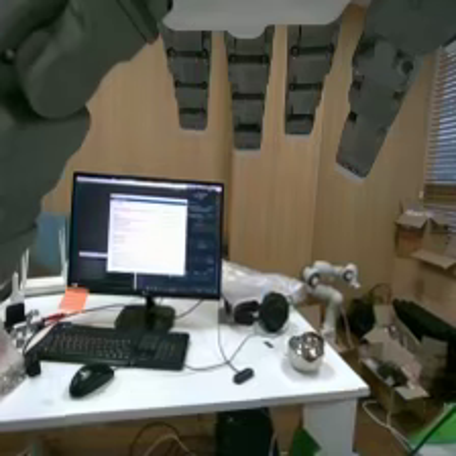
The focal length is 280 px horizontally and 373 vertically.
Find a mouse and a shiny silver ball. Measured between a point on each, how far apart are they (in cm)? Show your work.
Mouse: at (92, 379), depth: about 69.0 cm
Shiny silver ball: at (304, 351), depth: about 84.7 cm
Difference in the image plane: about 56.8 cm
Depth difference = 84.7 - 69.0 = 15.7 cm
Total distance = sqrt(difference in the image plane^2 + depth difference^2) = sqrt(56.8^2 + 15.7^2) = 58.9 cm
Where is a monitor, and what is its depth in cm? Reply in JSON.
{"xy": [147, 239], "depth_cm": 100.8}
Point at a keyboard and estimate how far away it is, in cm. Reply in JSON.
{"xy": [115, 347], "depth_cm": 84.2}
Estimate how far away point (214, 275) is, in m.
1.026
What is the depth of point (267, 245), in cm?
255.7
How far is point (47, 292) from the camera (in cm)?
116.1
